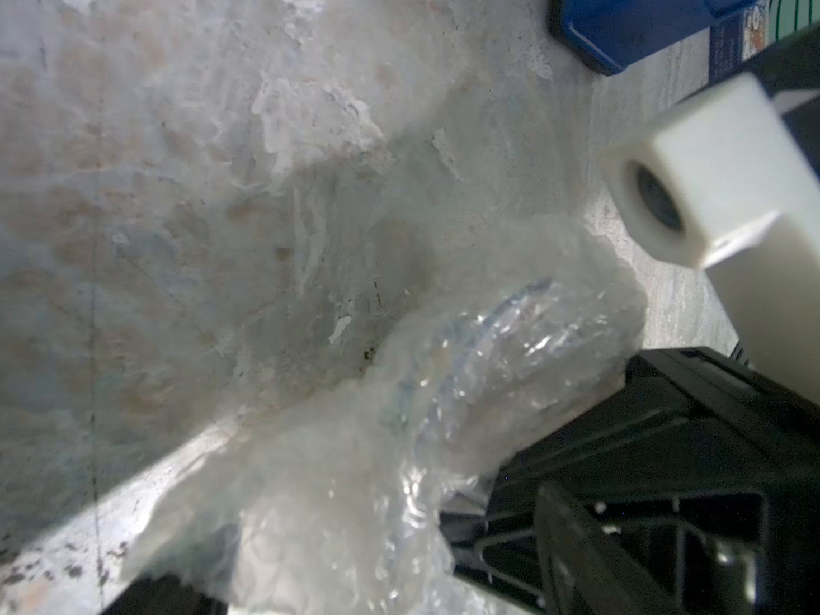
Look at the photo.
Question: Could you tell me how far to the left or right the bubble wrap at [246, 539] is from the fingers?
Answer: Roughly 3.1 cm to the left for the bubble wrap at [246, 539].

